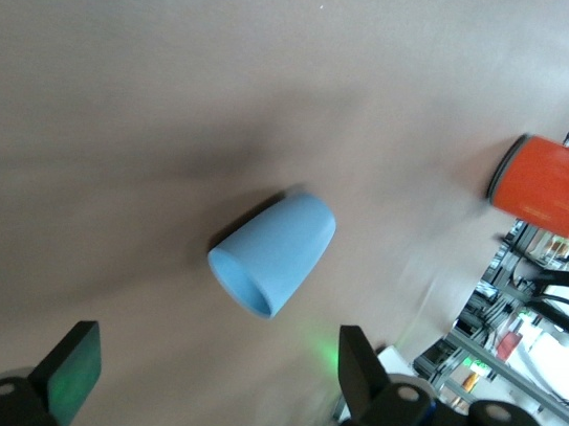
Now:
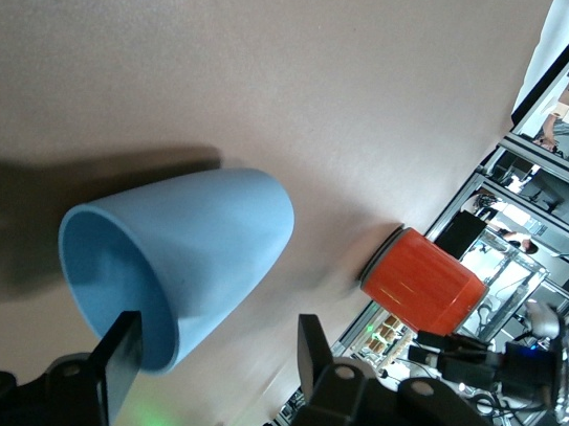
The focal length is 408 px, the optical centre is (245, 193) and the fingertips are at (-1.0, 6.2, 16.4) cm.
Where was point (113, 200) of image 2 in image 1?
[228, 241]
